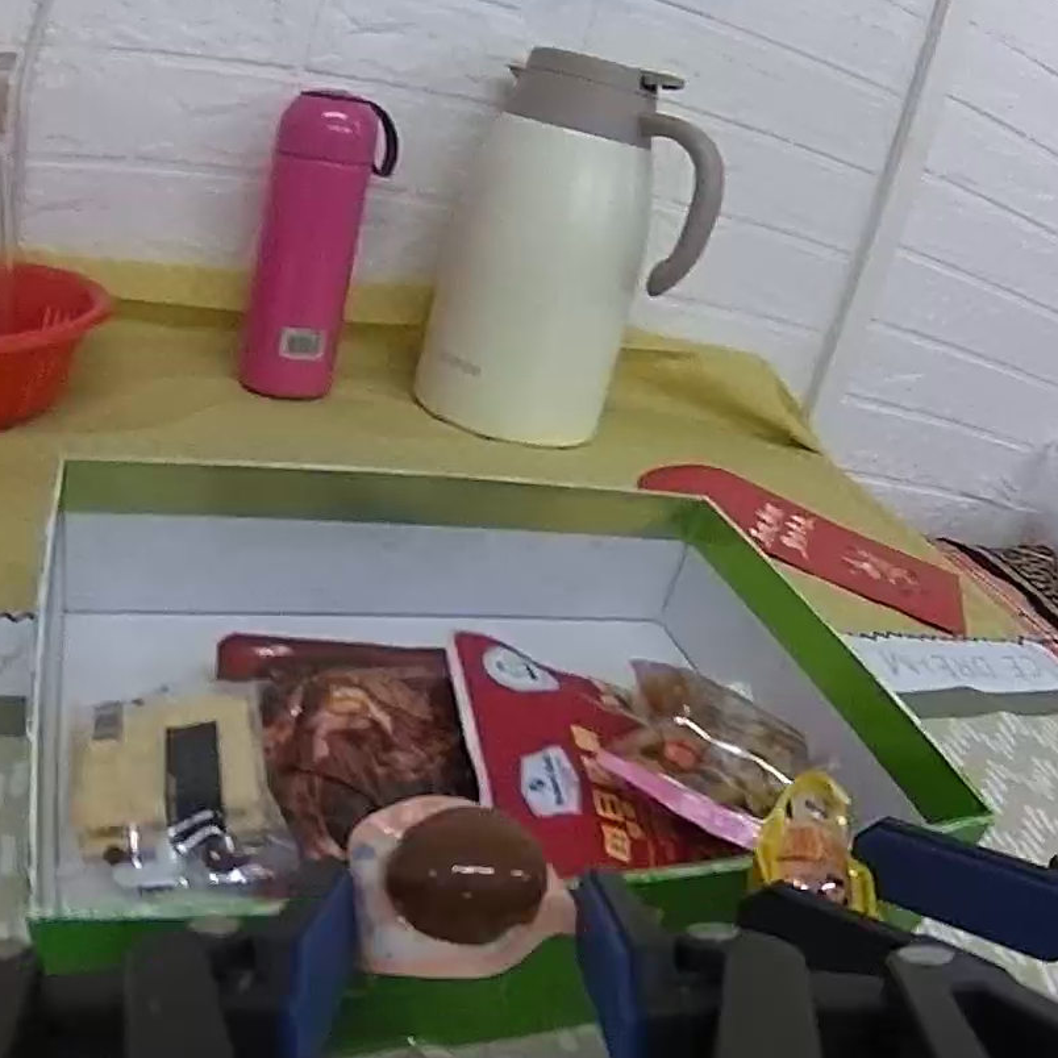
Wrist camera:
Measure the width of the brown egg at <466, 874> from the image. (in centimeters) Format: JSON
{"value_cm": 2.3}
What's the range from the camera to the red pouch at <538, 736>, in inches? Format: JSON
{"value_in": 12.7}
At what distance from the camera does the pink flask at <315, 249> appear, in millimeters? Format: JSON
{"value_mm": 563}
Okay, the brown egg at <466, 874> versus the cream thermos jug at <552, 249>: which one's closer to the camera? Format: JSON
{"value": "brown egg"}
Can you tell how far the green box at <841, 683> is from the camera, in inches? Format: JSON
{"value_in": 13.9}
